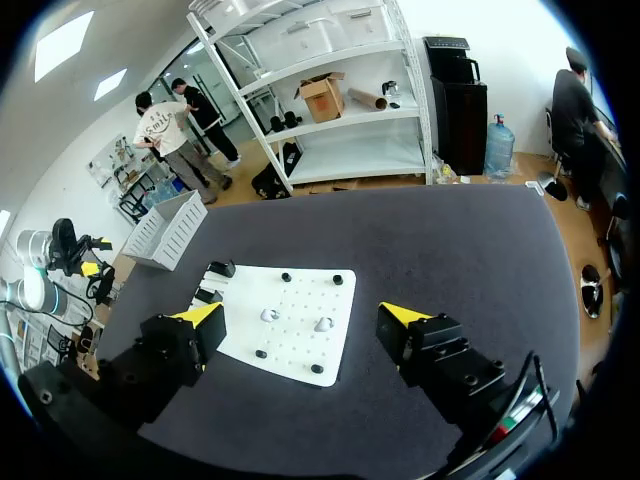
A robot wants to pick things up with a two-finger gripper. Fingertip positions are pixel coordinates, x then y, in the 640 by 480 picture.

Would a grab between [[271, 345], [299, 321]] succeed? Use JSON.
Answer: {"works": false, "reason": "misses"}

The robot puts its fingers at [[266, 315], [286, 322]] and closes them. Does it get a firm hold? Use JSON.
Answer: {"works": true}

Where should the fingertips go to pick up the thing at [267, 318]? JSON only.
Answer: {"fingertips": [[256, 332], [292, 306]]}

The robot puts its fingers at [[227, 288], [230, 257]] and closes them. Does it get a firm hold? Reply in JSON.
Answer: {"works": true}

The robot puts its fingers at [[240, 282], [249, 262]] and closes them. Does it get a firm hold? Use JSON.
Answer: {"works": false, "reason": "misses"}

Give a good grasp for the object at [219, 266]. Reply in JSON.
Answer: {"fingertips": [[222, 287], [232, 256]]}

